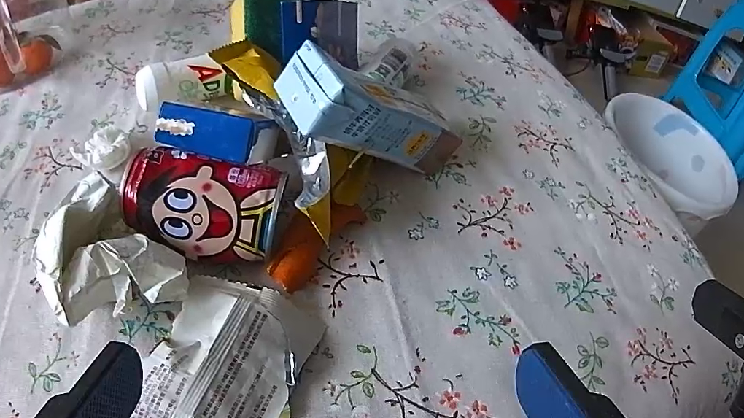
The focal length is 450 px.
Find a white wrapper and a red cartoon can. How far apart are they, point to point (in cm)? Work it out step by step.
White wrapper: at (92, 264), depth ≈ 17.5 cm
Red cartoon can: at (209, 208), depth ≈ 20.3 cm
Gap in the image plane ≈ 5.5 cm
Depth gap = 20.3 − 17.5 = 2.8 cm
Distance = √(gap in the image plane² + depth gap²) = √(5.5² + 2.8²) = 6.2 cm
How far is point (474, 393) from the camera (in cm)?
19.5
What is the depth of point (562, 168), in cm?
30.3
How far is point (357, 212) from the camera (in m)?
0.256
